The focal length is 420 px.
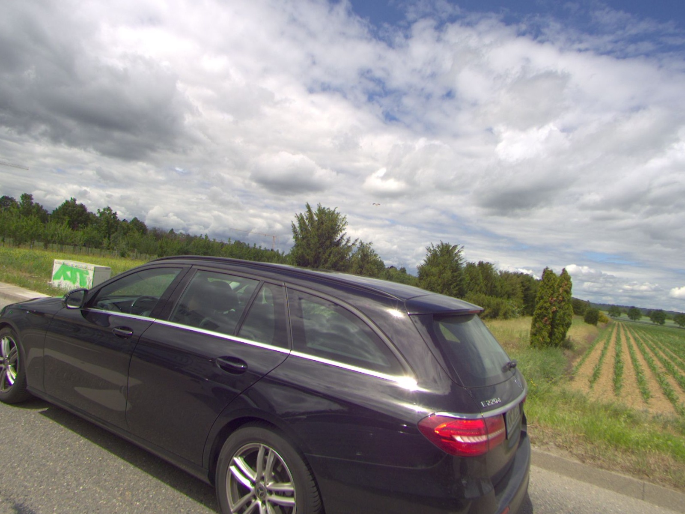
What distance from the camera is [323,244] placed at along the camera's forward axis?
19.0 m

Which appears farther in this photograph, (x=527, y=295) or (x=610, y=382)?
(x=527, y=295)

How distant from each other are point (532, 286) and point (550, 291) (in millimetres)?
42274

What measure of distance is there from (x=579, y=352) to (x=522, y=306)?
23963mm

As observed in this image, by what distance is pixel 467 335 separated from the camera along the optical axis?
2.33 meters

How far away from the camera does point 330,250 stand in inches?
730

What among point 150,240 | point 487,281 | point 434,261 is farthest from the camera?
point 150,240

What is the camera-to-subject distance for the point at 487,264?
41853 millimetres

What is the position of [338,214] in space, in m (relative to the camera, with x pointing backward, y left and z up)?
(-19.78, 0.22, 1.92)

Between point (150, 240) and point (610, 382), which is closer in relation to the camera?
point (610, 382)

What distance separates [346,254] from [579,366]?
11818 mm

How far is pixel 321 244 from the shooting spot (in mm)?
18968

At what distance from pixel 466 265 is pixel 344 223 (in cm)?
2320

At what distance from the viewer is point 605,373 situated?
19400 millimetres

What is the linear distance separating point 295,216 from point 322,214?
1.28 m

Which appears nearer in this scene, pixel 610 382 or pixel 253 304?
pixel 253 304

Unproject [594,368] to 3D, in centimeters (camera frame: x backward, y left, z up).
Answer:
(-2069, -1207, -513)

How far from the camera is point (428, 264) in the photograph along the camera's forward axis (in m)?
31.7

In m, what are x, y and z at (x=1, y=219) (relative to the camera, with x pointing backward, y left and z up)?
(-48.21, 40.23, 4.31)

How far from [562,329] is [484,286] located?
20224mm

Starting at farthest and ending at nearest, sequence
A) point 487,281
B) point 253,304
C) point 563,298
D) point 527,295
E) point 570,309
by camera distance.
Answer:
point 527,295 > point 487,281 > point 570,309 > point 563,298 > point 253,304

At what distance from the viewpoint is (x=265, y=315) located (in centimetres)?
359

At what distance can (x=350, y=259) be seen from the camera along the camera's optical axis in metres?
19.8
